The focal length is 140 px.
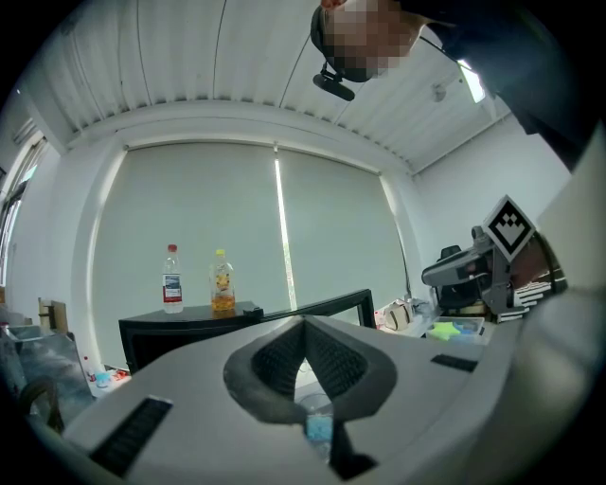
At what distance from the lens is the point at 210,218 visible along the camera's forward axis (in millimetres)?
1019

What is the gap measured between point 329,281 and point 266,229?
71.2 centimetres

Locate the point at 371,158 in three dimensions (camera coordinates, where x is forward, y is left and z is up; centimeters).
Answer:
(187.1, -109.8, 134.3)

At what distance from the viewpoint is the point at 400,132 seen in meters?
1.568

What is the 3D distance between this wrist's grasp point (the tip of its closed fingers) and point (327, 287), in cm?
118.8

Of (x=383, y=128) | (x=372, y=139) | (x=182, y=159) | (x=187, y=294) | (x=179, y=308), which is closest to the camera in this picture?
(x=179, y=308)

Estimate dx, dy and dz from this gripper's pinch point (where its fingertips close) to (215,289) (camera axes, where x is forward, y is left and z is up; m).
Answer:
(0.293, 0.274, -0.084)

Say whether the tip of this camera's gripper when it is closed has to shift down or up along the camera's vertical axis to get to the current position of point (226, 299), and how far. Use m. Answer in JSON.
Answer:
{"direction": "down", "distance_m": 0.118}

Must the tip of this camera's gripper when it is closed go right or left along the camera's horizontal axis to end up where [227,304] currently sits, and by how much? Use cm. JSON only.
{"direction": "left", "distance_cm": 23.7}

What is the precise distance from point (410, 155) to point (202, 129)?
3.251 m

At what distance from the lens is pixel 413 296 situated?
1.668 meters

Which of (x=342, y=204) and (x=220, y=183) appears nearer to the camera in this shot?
(x=220, y=183)

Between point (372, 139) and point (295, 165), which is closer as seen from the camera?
point (295, 165)

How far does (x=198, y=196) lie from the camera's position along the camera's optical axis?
101.6 centimetres

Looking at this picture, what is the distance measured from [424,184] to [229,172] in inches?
127.83

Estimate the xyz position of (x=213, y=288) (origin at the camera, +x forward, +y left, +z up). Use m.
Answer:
(0.404, 0.274, -0.135)

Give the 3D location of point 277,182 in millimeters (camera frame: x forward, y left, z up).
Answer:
(1323, 218, 622)

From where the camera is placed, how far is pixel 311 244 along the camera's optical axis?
128.3 cm

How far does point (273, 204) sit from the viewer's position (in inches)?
49.04

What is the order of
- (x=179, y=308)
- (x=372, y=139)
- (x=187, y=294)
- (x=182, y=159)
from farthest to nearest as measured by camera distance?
(x=372, y=139) → (x=182, y=159) → (x=187, y=294) → (x=179, y=308)

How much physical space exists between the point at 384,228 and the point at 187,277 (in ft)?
7.192

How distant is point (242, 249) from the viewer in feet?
3.471

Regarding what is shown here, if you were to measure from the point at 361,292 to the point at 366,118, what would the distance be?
86.34 inches

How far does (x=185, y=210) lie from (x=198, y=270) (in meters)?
0.499

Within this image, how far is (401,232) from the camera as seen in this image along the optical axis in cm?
184.9

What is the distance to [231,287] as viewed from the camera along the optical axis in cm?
43.4

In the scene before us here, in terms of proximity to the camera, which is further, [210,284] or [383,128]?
[383,128]
